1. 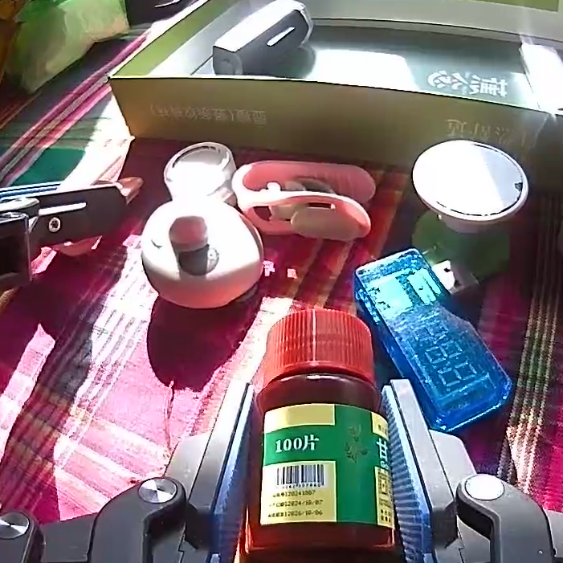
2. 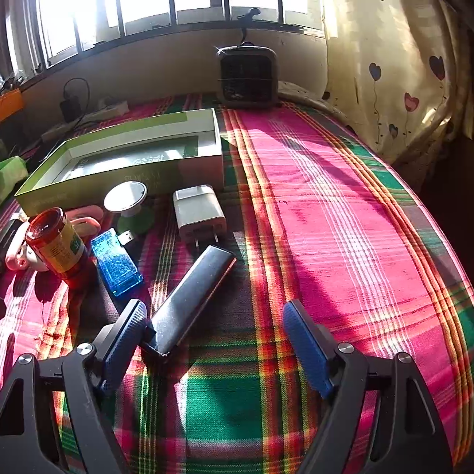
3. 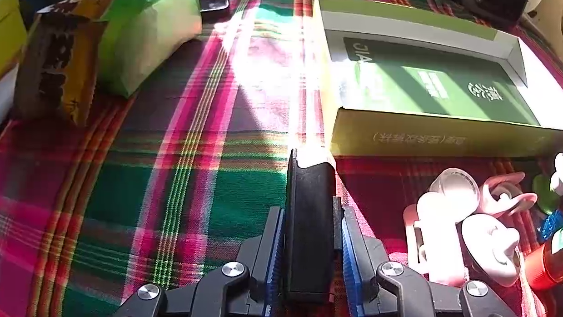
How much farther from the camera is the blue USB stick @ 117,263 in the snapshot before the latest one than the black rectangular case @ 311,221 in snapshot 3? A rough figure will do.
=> 0.03 m
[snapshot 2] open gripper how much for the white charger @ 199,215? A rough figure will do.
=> 0.03 m
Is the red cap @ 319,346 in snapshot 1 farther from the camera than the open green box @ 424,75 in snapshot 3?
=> no
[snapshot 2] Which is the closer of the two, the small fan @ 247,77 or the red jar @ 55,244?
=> the red jar
